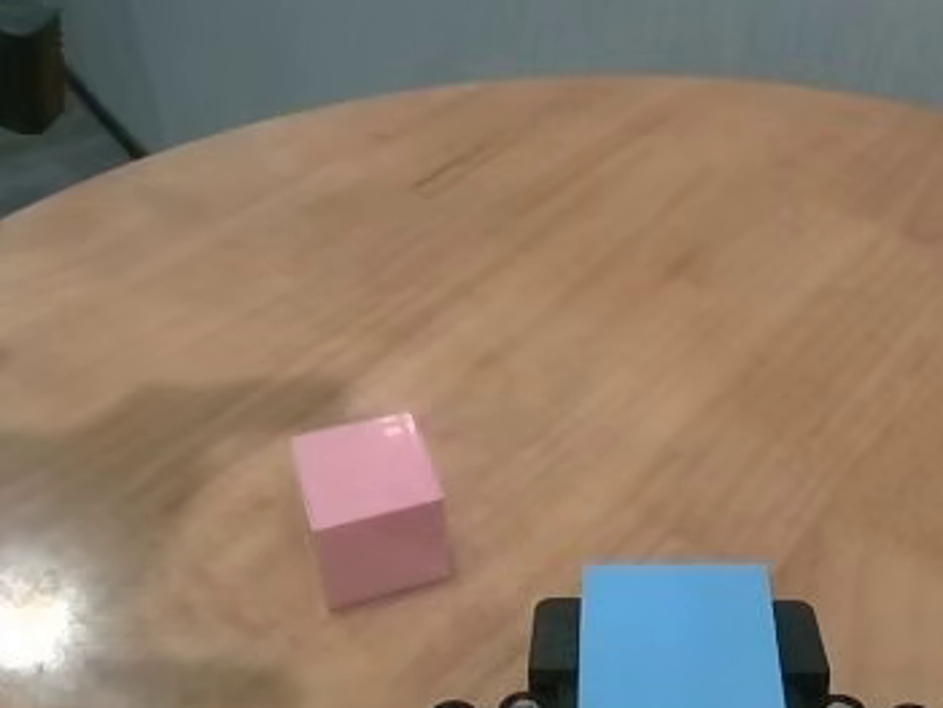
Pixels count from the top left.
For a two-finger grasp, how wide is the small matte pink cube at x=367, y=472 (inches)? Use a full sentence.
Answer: Width-wise, the small matte pink cube at x=367, y=472 comes in at 1.2 inches.
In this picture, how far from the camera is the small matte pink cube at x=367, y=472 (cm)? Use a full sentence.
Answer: The small matte pink cube at x=367, y=472 appears at a camera distance of 24.5 centimetres.
